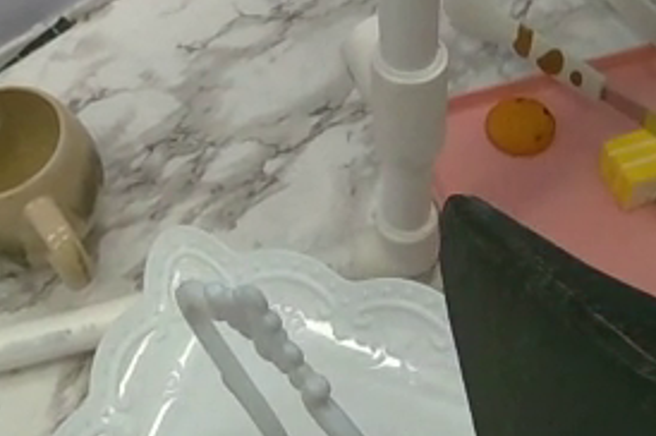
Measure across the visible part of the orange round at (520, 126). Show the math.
True span ≈ 4.0 cm
Opposite edges: (487, 126), (554, 126)
Span in pixels = 554 − 487 = 67 px
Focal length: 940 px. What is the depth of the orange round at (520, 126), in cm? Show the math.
Depth = focal length × true span ÷ span in pixels = 940 × 4.0 ÷ 67 = 56.1 cm
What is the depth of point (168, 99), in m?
0.660
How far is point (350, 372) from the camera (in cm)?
24.2
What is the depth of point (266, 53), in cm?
67.1
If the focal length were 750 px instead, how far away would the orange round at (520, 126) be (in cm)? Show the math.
Depth = focal length × true span ÷ span in pixels = 750 × 4.0 ÷ 67 = 44.8 cm
